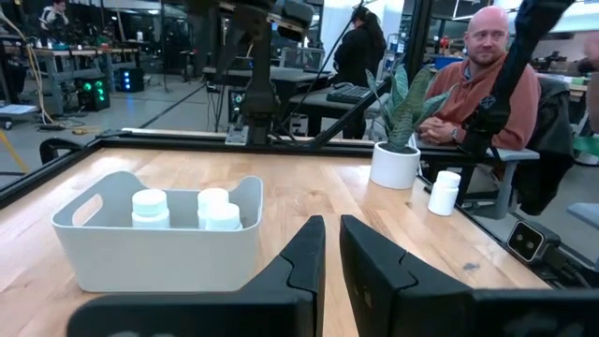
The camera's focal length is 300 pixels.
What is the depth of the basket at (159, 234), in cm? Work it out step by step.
Real size ≈ 18.0 cm
Edge pixels: (54, 231), (257, 231)
Size in the image = 257 − 54 = 203 px
Depth = focal length × real size ÷ size in the image = 300 × 18.0 ÷ 203 = 26.6 cm
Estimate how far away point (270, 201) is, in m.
0.527
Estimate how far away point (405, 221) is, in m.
0.502
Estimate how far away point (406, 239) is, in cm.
44.9
